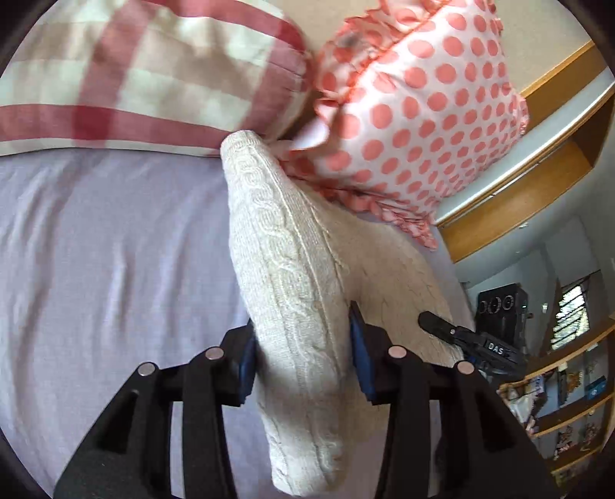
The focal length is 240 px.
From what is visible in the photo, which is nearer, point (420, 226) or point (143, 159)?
point (143, 159)

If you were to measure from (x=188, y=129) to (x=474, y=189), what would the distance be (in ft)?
2.740

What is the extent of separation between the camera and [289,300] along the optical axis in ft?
0.325

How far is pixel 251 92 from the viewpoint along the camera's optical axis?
14.9cm

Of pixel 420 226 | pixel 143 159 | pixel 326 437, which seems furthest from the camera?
pixel 420 226

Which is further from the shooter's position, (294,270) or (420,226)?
(420,226)

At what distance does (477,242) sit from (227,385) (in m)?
1.852

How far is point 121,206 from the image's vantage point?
0.123 metres

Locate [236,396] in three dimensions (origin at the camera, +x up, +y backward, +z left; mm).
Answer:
(-46, -63, 23)

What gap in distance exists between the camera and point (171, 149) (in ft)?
0.535

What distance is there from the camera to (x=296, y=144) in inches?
8.50

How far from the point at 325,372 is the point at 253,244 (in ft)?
0.222

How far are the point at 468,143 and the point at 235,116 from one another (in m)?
0.339

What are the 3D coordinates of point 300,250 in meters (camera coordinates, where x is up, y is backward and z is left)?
(0.001, -0.110, 0.003)

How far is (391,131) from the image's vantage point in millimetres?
228

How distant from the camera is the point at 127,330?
0.099m

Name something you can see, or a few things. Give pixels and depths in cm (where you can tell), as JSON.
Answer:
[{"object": "lilac bed sheet", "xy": [108, 269], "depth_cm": 10.4}, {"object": "cream cable-knit sweater", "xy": [291, 269]}, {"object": "pink polka-dot frilled pillow", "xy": [422, 115], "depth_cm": 22.0}, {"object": "red-and-cream checked pillow", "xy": [145, 76]}, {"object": "wooden shelf", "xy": [537, 184]}]

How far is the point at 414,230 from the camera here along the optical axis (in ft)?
1.544
